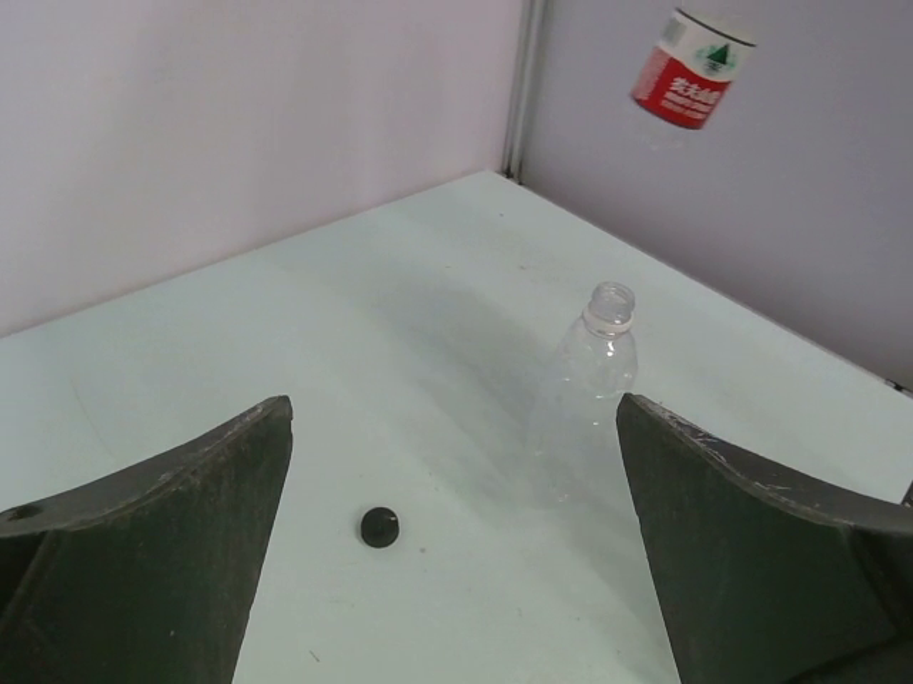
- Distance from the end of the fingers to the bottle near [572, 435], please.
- Distance is 26.7 centimeters.
